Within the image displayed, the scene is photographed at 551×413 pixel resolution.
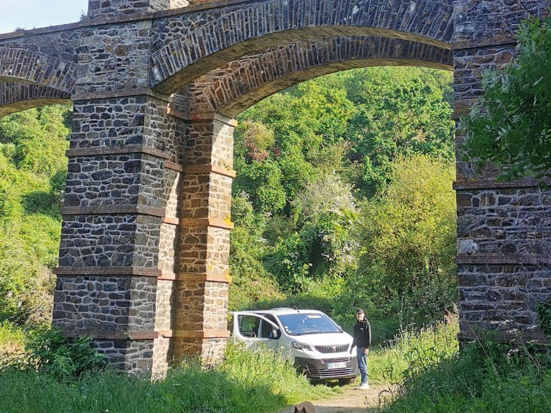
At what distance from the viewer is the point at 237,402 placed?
9623 mm

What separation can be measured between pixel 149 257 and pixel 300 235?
1433 cm

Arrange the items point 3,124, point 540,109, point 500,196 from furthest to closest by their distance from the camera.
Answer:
1. point 3,124
2. point 500,196
3. point 540,109

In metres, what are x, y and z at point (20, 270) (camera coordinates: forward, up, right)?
(22.12, -1.91, -7.60)

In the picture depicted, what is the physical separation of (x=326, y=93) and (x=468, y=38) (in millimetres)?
23085

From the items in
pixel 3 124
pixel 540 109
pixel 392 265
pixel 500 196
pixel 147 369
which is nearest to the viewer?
pixel 540 109

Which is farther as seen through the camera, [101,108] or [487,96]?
[101,108]

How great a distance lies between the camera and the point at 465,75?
9487mm

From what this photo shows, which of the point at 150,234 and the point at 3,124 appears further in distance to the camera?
the point at 3,124

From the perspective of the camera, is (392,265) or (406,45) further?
(392,265)

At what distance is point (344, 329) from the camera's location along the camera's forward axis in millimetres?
21021

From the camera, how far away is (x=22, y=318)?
71.0 ft

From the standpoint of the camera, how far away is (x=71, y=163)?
1213 centimetres

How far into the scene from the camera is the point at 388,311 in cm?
2019

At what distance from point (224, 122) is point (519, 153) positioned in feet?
30.3

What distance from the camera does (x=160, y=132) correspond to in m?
12.1

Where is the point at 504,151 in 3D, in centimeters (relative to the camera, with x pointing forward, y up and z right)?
(453, 34, 142)

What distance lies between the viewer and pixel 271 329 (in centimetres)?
1403

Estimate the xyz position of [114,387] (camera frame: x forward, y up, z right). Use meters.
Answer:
(9.28, -2.26, -2.01)

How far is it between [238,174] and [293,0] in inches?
698

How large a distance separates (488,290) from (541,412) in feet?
11.9

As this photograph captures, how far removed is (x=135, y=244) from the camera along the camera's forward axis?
1136 cm

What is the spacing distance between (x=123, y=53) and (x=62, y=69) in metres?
1.34
